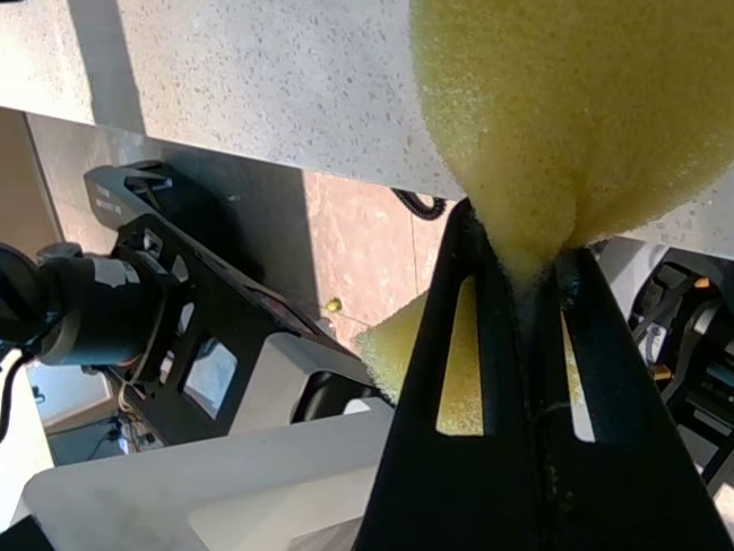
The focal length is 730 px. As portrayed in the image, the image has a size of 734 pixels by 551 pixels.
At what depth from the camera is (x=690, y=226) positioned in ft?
0.854

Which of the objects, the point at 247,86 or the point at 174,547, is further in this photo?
the point at 247,86

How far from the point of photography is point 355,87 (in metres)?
0.373

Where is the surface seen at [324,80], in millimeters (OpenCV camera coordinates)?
(-22, -104, 391)

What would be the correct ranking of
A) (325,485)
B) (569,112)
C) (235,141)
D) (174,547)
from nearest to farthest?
1. (569,112)
2. (174,547)
3. (325,485)
4. (235,141)

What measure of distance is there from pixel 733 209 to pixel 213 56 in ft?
1.098

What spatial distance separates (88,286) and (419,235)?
115.4 cm

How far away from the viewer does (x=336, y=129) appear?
39.7cm

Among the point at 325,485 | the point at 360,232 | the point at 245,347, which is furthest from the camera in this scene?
the point at 360,232

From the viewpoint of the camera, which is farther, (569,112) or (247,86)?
(247,86)

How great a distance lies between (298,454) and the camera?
0.399 metres

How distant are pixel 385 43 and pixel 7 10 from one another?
503 mm

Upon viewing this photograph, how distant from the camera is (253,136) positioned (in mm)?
458

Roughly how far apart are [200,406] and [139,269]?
12.4cm

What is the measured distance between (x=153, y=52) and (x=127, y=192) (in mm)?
1691

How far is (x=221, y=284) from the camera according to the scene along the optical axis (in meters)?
0.595

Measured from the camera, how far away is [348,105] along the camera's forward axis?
38.2 cm

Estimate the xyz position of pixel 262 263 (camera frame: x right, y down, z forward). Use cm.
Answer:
(-30.7, -4.0, 224.5)

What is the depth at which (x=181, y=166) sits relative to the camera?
7.825 feet

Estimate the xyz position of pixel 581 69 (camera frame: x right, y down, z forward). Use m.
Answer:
(0.026, -0.025, 0.086)

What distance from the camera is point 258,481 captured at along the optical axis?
1.191 feet

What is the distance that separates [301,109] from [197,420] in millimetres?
307

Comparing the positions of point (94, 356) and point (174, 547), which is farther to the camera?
point (94, 356)
